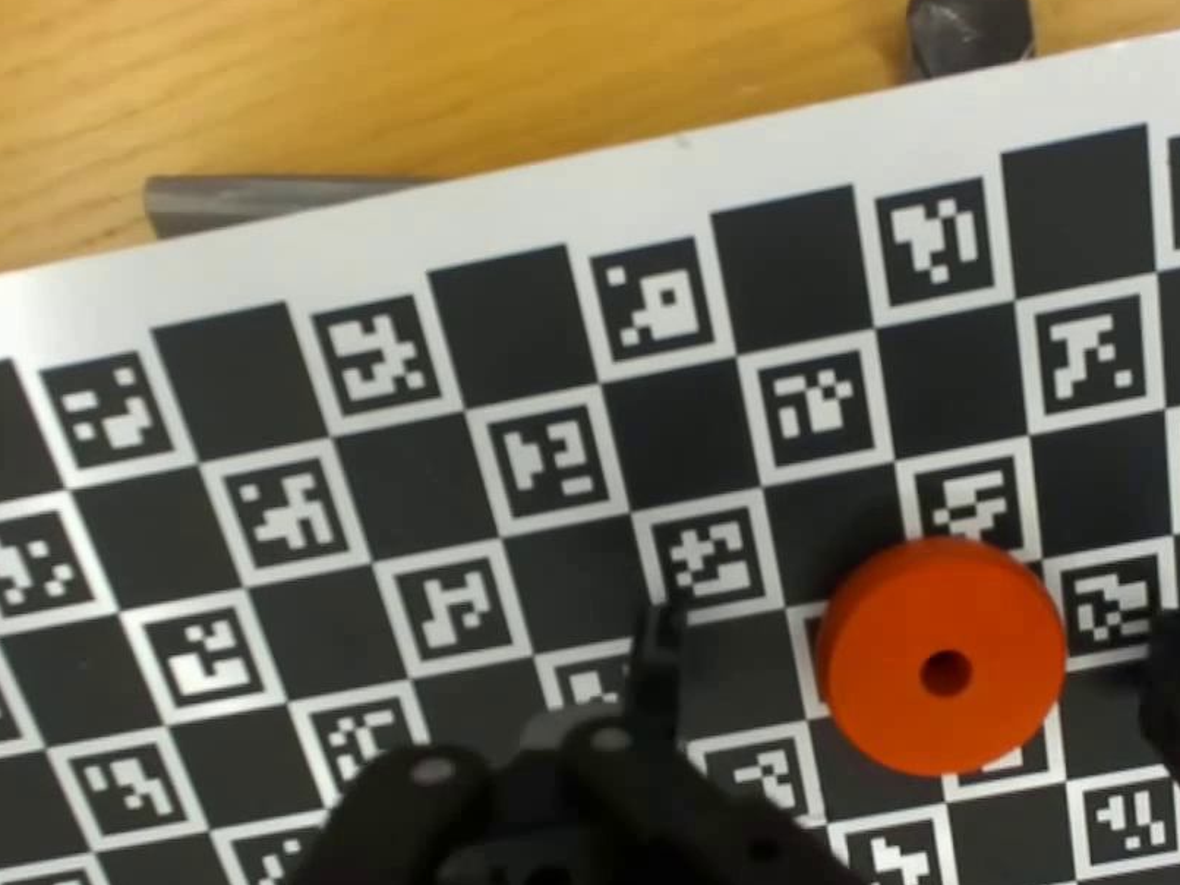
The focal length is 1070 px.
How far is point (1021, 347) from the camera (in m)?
0.154
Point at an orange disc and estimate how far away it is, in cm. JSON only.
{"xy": [946, 610], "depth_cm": 15.6}
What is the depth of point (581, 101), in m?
0.162
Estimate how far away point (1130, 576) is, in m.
0.166
